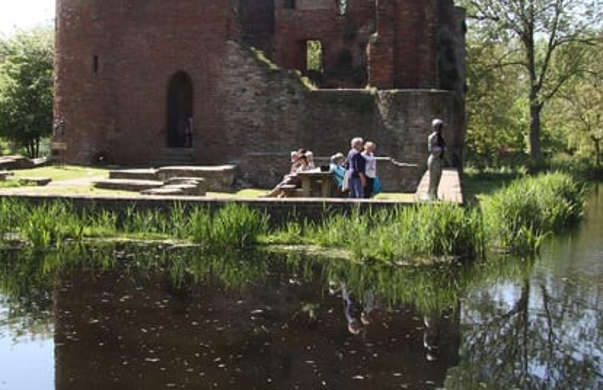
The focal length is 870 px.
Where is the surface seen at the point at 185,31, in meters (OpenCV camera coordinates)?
(-3.29, -4.66, 24.48)

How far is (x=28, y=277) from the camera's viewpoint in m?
10.8

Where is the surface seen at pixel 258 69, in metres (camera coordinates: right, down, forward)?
(-1.17, -3.43, 23.60)

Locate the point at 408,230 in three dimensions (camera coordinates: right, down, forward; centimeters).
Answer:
(148, 49, 1217)

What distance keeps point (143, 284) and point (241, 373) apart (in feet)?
12.0

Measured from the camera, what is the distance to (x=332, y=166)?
1617 centimetres

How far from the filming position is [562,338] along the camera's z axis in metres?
8.70

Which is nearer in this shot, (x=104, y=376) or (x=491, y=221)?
(x=104, y=376)

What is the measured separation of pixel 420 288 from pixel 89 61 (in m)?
16.5

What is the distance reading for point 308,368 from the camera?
7253mm

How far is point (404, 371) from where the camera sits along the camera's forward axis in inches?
285

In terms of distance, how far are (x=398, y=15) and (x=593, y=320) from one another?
15.8 m

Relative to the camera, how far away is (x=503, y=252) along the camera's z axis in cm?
1355

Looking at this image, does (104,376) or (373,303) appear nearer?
(104,376)

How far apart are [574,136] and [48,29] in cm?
2697

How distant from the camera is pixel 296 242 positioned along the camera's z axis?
42.9ft

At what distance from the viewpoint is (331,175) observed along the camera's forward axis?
1601 centimetres

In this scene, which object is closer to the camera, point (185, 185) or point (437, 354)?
point (437, 354)

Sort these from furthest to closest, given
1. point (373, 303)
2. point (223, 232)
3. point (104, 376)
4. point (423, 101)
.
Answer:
point (423, 101) → point (223, 232) → point (373, 303) → point (104, 376)

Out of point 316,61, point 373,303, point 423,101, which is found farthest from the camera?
point 316,61

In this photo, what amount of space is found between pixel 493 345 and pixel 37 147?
98.8 feet

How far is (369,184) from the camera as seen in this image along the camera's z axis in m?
15.2

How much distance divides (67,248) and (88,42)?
42.1 ft
